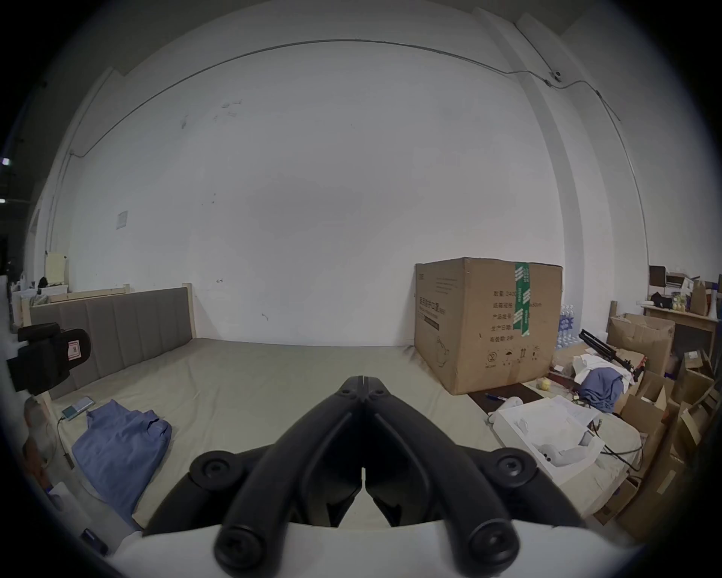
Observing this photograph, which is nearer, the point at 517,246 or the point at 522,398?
the point at 522,398

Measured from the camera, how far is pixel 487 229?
1.25m

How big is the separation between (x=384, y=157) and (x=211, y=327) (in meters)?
1.63

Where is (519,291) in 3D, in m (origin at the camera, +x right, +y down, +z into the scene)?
(0.587, 0.008, 0.654)

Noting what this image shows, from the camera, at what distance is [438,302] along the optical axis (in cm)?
89.0

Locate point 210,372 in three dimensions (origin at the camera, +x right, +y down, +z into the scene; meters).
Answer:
(-0.663, 0.369, 0.751)

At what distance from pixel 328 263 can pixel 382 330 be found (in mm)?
518

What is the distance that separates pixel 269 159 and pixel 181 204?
78.6 centimetres

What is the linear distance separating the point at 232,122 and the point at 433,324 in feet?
6.57

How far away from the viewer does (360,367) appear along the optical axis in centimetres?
96.2

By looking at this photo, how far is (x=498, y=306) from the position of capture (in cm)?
65.7

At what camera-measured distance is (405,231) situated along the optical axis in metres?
1.25

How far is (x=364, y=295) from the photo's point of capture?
49.90 inches

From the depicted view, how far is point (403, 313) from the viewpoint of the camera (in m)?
1.28

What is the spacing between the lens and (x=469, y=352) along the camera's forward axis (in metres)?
0.67

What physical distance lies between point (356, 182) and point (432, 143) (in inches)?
24.71

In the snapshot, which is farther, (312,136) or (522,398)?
(312,136)

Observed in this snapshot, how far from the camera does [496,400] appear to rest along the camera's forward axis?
593mm

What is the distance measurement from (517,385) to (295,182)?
1593 mm

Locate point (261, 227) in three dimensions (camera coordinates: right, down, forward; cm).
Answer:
(-62.2, -39.0, 121.7)
